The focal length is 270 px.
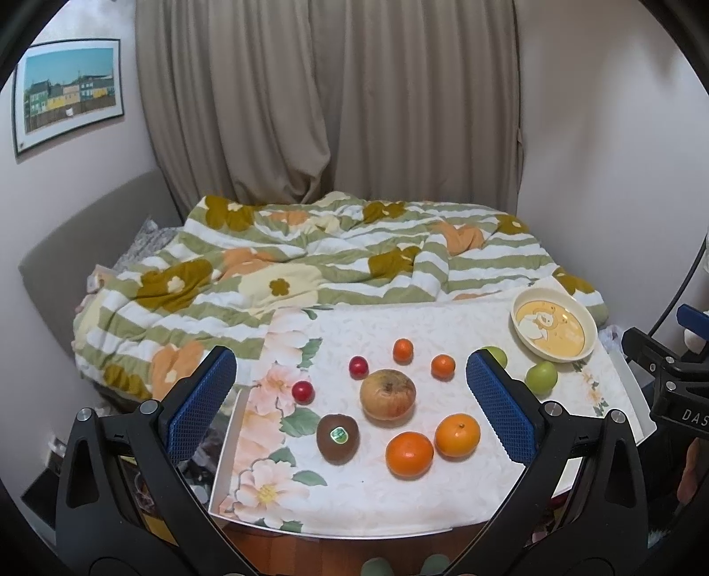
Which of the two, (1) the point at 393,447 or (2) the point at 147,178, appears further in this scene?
(2) the point at 147,178

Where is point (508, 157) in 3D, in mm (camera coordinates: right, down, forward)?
(886, -653, 1289)

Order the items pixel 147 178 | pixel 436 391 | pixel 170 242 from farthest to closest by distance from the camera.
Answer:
pixel 147 178, pixel 170 242, pixel 436 391

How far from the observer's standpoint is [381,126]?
1319mm

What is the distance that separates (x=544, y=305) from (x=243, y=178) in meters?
1.44

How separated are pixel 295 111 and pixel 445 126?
79.9 cm

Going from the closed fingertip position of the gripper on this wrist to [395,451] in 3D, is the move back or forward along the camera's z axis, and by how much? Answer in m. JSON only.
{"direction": "forward", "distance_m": 0.130}

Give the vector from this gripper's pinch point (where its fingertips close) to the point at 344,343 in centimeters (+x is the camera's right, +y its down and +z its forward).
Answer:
(-1.4, 8.9, 32.4)

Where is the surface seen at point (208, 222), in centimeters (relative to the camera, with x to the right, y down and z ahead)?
(-63.3, -21.1, 106.2)

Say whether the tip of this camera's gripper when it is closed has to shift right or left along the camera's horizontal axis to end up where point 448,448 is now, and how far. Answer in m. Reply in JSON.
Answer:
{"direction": "right", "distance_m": 0.113}

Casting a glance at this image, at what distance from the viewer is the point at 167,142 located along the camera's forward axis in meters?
1.19

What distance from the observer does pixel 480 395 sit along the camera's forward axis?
9.3 cm

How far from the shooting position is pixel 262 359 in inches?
16.75

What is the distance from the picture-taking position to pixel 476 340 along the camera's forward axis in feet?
1.42

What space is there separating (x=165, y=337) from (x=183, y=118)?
1.20 metres

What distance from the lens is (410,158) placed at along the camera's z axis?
55.96 inches

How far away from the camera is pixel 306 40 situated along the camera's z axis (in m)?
0.94

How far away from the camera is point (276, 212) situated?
3.948 feet

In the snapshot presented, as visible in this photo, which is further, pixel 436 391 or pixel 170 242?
pixel 170 242

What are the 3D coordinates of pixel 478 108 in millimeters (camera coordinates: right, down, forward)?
(701, -907, 1217)

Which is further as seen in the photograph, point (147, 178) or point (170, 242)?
point (147, 178)

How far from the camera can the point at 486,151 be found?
1352 millimetres

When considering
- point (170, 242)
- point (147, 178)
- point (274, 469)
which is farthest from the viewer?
point (147, 178)

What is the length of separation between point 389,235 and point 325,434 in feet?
3.00

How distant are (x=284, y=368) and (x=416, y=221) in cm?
97.4

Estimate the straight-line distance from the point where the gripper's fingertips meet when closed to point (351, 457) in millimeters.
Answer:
256

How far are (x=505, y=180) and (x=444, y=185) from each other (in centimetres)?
38.6
